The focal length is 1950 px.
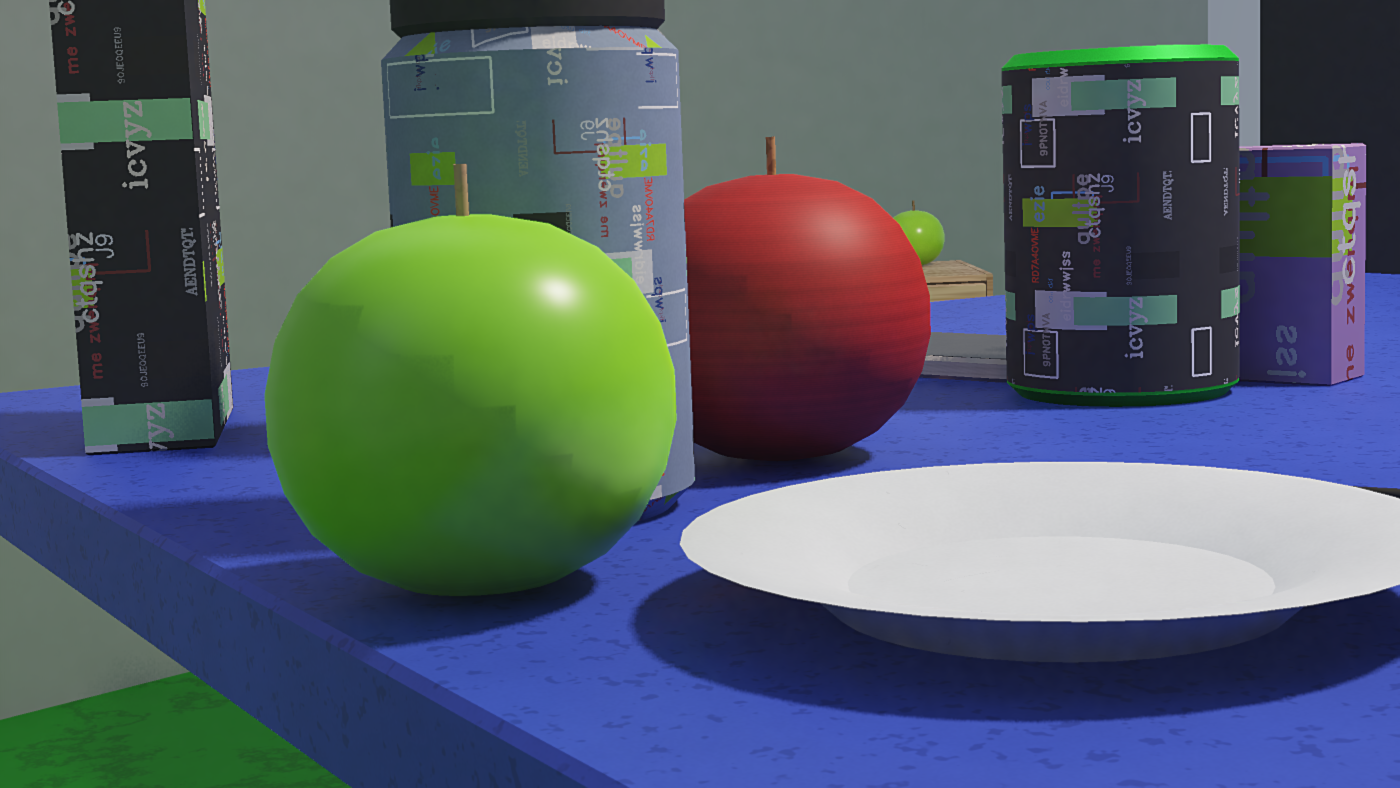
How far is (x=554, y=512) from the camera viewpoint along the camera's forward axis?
35.9cm

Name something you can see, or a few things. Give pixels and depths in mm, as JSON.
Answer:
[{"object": "can", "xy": [1121, 224], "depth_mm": 593}]

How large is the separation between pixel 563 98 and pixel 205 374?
0.208m

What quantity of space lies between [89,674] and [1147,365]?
2.722 metres

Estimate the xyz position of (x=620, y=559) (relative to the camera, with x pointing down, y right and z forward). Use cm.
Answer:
(3.5, -1.7, 41.4)

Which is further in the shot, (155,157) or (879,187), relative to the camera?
(879,187)

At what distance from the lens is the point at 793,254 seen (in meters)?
0.491

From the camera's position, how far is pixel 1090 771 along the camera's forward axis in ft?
0.881

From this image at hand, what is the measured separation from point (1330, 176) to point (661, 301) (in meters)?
0.277

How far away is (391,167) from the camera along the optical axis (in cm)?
45.0

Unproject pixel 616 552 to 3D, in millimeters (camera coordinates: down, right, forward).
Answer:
(34, -18, 421)

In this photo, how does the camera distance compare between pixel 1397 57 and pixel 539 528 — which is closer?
pixel 539 528

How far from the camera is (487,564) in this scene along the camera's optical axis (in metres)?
0.363

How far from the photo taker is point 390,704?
33.8cm

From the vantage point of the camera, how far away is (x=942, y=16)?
4.509 m

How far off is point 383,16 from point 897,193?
1.469m

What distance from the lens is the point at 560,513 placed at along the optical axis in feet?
1.179

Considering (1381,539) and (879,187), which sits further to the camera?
(879,187)
